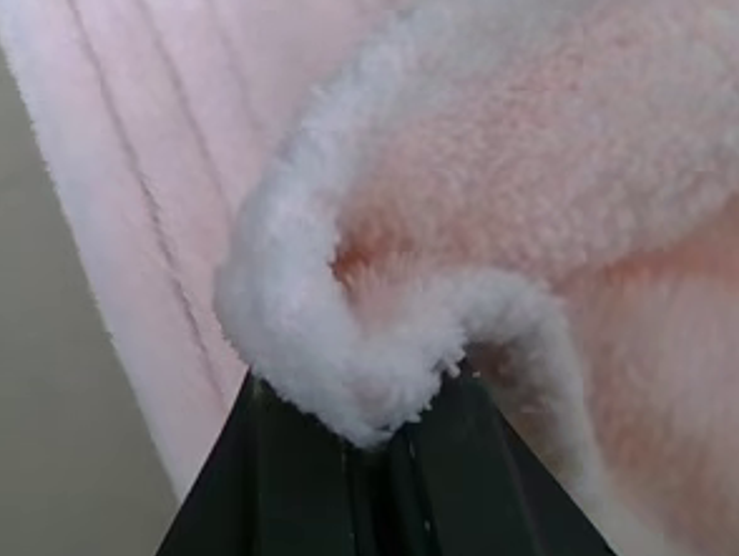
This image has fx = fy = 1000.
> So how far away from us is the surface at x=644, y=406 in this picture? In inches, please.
4
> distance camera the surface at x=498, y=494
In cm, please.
7
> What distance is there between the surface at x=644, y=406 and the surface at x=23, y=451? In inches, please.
4
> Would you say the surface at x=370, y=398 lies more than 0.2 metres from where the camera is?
no
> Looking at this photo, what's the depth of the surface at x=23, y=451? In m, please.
0.16
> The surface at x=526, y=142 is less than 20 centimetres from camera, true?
yes
